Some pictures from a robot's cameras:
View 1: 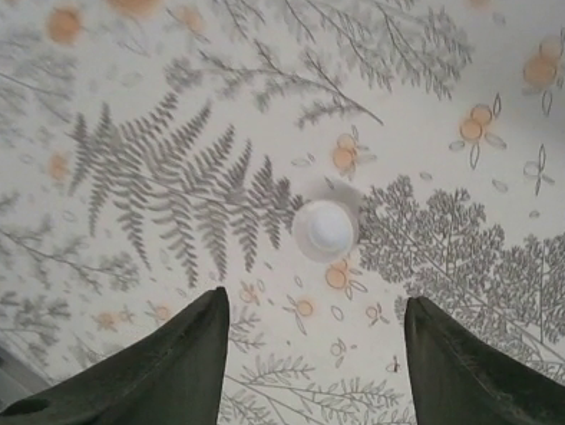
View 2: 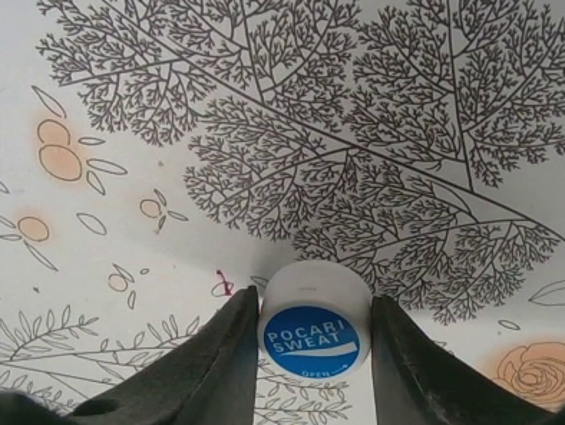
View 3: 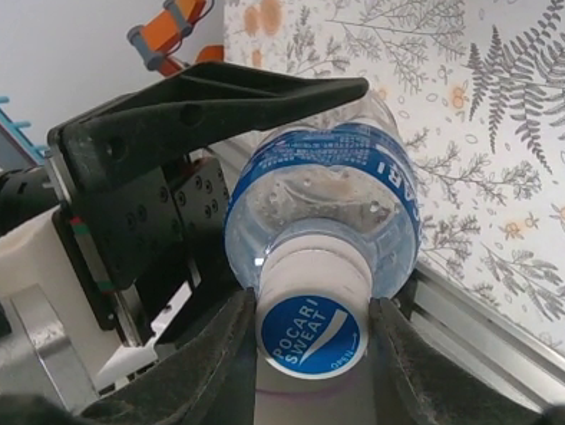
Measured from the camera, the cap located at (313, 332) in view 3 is 5 inches away.
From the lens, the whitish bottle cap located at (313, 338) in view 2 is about 5 inches away.
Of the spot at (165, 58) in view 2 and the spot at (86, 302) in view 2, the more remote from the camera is the spot at (86, 302) in view 2.
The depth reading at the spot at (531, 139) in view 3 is 13 inches.
